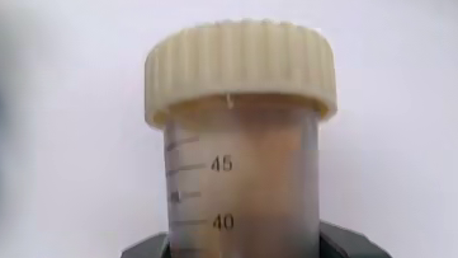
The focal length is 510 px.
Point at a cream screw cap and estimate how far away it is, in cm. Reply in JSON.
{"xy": [256, 57], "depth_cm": 7.8}
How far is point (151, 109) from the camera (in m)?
0.087
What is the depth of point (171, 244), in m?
0.087
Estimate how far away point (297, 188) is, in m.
0.081
